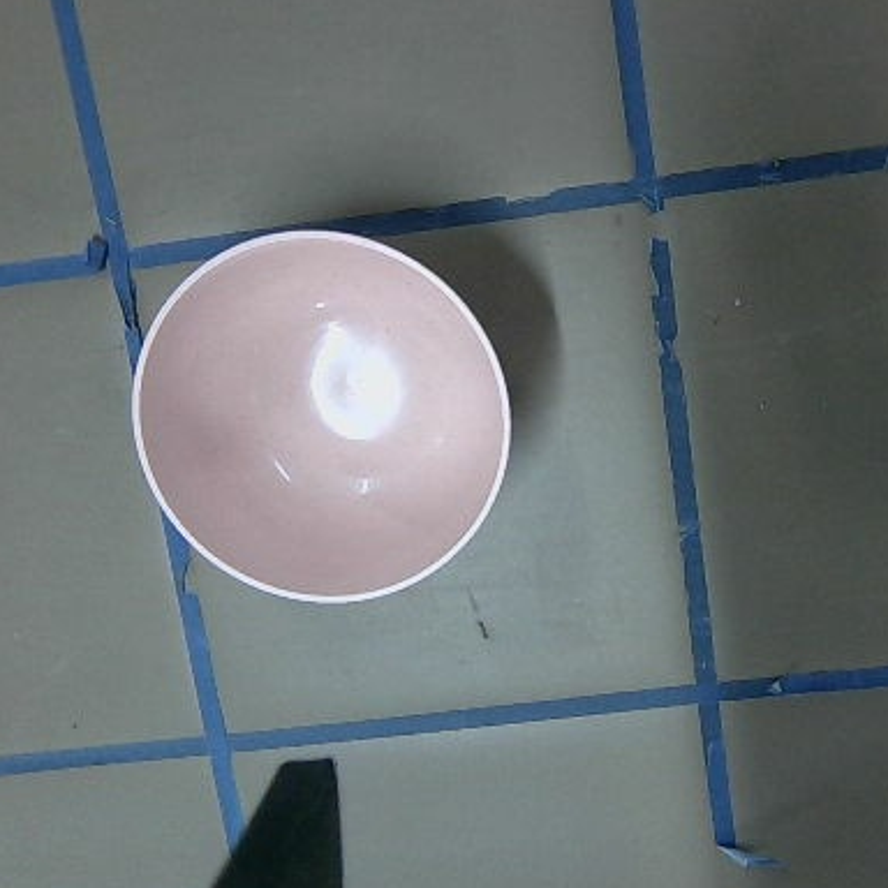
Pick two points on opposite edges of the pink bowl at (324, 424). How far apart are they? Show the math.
Physical size ≈ 14.9 cm
Opposite edges: (185, 281), (455, 551)
Size in the image = √((455 − 185)² + (551 − 281)²) = 382 px
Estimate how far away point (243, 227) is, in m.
0.47
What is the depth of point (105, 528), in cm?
50.4
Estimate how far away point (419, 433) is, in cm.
47.9
